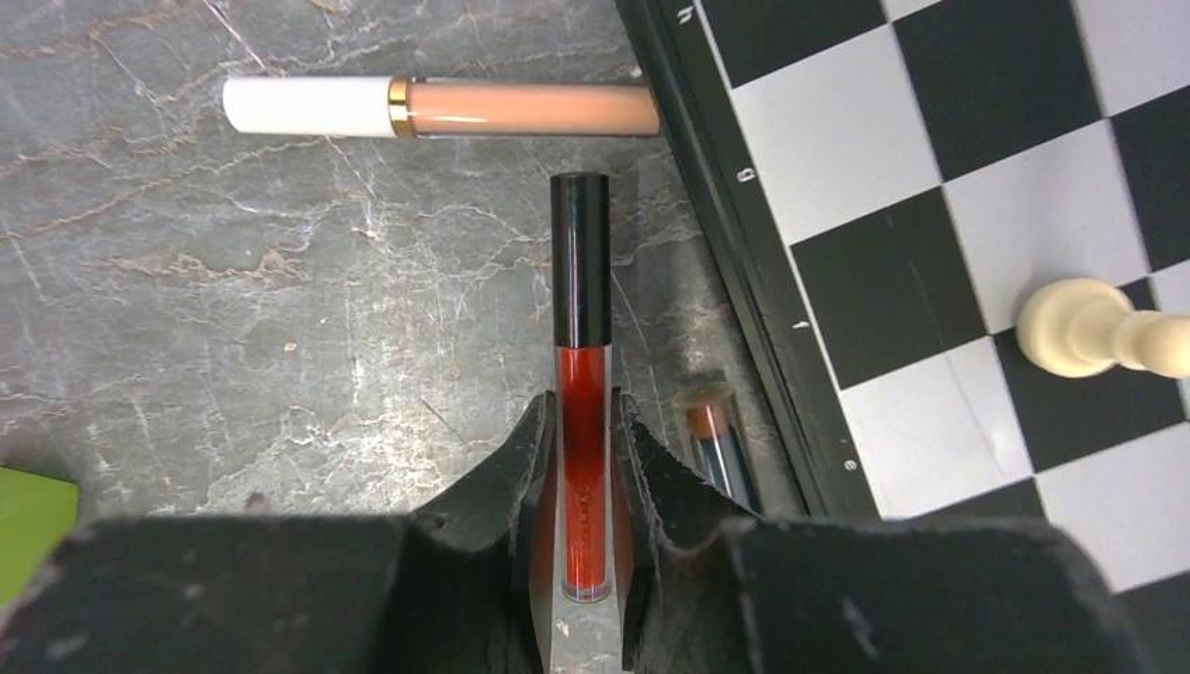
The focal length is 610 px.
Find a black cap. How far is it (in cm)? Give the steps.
Location: (576, 188)
Edge pixels: (579, 173), (582, 347)
Apparent size = sqrt((582 - 579)**2 + (347 - 173)**2) = 174 px
Physical size ~ 3.8 cm
Distance from the camera = focal length * physical size / apparent size = 610 * 3.8 / 174 = 13.3 cm
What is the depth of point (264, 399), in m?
0.16
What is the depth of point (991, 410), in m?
0.14
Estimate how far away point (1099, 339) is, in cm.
11.9
